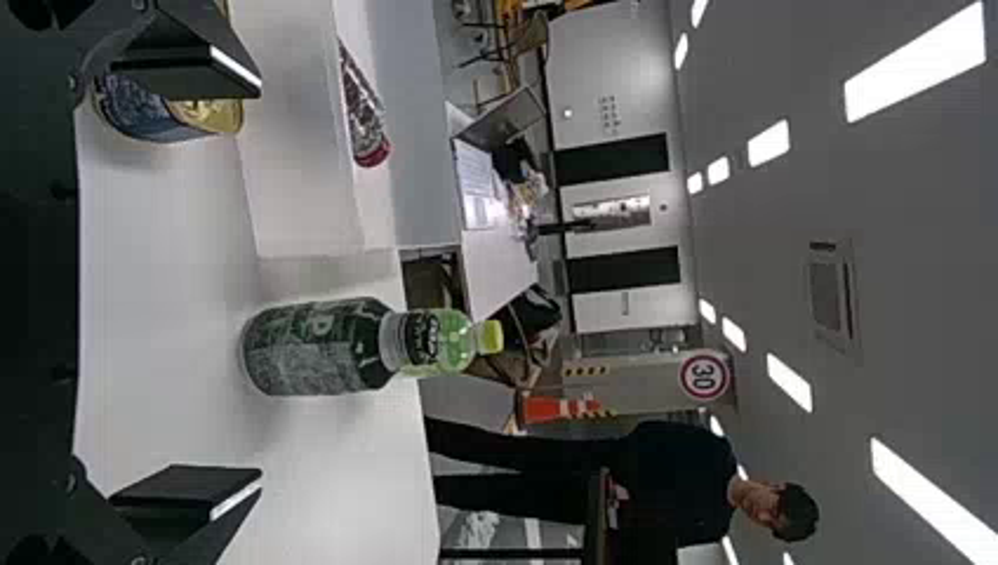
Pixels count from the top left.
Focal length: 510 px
**Question:** Planning a pinch grasp: is the bottle at (321, 347) narrower than the 12 cm finger gap?
**Answer:** yes

**Question:** Please, the length of the bottle at (321, 347) in cm?
**Answer:** approximately 21.6 cm

